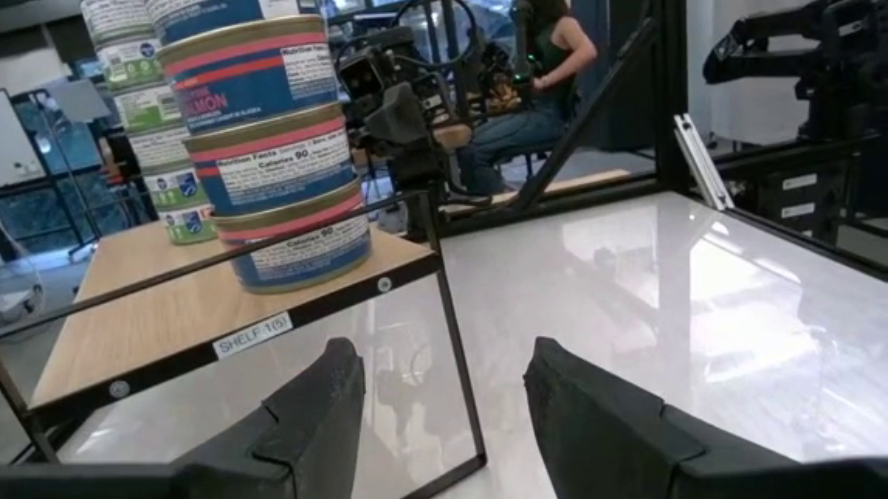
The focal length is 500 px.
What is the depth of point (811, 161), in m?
0.719
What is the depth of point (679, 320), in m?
0.384
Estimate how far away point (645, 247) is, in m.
0.503
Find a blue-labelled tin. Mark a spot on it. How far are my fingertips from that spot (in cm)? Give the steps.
Where the fingertips would meet: at (443, 367), depth ≈ 11.0 cm
Blue-labelled tin: at (248, 72), depth ≈ 21.9 cm
Forward = object depth - fingertip depth = 21.9 - 11.0 = 10.9 cm
Right of the fingertips ≈ -7.5 cm
Down from the fingertips ≈ -11.0 cm
Total distance = √(forward² + right² + down²) = √(10.9² + (-7.5)² + (-11.0)²) = 17.2 cm
